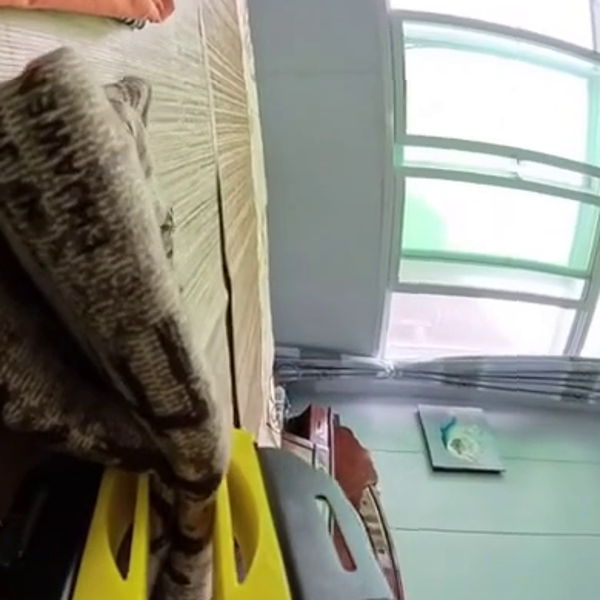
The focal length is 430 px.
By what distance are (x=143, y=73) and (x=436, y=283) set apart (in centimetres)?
296.3

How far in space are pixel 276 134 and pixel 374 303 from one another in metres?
1.306

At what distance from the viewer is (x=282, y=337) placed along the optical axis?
3.225 m

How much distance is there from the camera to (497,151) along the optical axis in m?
2.882

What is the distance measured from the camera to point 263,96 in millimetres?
2610

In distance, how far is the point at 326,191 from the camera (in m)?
2.848

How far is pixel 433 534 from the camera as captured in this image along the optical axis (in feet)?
7.423

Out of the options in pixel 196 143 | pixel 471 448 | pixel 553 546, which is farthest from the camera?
pixel 471 448

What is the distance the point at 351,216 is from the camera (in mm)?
2921

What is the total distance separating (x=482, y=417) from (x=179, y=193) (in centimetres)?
319.9

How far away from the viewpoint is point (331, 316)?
318.8 centimetres

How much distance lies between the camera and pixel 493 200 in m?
3.017

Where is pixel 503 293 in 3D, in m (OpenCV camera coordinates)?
(1.534, -0.126, 3.248)

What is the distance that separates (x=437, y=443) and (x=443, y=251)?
4.374ft

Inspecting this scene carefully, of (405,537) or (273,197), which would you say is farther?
(273,197)

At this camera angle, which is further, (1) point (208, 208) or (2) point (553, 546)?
(2) point (553, 546)

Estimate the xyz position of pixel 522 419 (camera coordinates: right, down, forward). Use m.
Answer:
(1.827, 0.815, 3.293)

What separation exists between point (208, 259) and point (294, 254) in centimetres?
213.3

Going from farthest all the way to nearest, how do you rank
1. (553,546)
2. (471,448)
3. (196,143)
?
(471,448) > (553,546) > (196,143)

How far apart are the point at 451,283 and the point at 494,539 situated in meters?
1.766

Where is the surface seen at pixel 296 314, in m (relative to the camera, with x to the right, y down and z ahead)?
(-0.025, 0.101, 3.158)

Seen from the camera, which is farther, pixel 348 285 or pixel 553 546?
pixel 348 285

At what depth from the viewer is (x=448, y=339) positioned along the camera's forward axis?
135.68 inches
